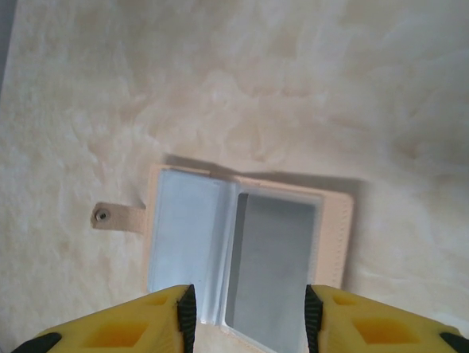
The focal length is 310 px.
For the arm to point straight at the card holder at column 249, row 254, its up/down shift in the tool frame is 5 centimetres down.
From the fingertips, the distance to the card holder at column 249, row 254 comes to 10 centimetres.
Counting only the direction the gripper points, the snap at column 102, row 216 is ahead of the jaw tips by 14 centimetres.
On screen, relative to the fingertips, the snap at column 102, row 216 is higher.
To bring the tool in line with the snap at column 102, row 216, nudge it left.
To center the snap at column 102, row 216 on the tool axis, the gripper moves 12 centimetres left and 6 centimetres down.
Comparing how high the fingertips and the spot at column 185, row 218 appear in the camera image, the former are lower.
